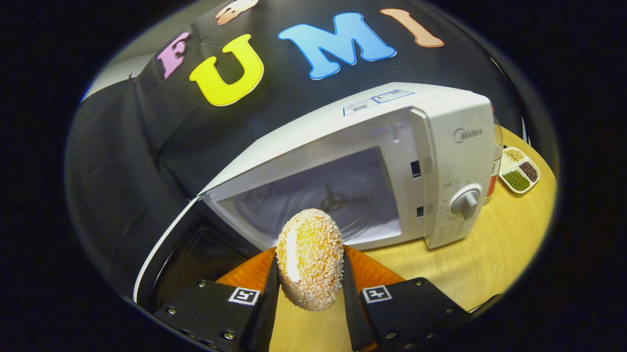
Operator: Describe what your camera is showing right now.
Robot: My gripper is holding a yellowish, oval, grainy-coated item in front of an open appliance, with large bright letters on dark cloth behind it.
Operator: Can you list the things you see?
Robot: I see a white microwave with its door open, an oval sugar-speckled yellow item in my gripper, colourful letters on a black backdrop, and a divided white dish on a wooden surface.
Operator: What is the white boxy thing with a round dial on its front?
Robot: It is a microwave oven.
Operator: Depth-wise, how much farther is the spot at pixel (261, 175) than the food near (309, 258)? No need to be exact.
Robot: 76 mm
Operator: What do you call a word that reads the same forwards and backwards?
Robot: A palindrome
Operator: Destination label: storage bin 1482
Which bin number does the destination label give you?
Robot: The label gives bin number 1482.
